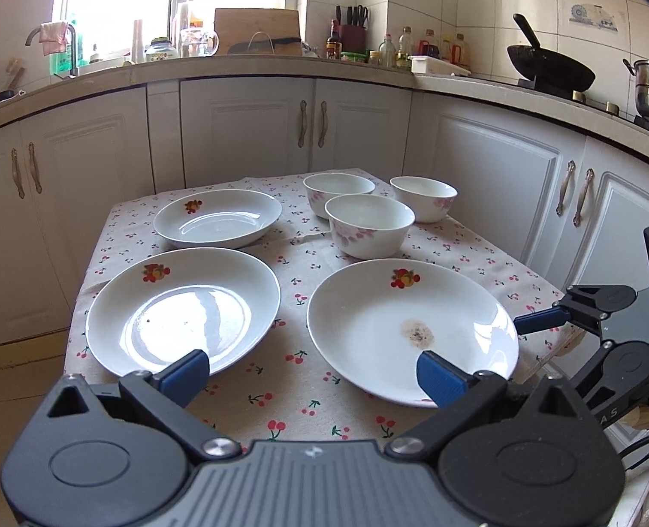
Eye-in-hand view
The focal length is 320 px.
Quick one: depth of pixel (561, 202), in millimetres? Estimated at 621 millimetres.
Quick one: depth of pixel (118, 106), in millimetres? Estimated at 613 millimetres.
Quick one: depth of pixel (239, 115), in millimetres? Estimated at 791 millimetres.
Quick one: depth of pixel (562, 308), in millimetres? Estimated at 226 millimetres.
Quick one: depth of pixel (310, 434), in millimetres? Estimated at 193 millimetres.
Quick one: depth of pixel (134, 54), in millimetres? Estimated at 843 millimetres.
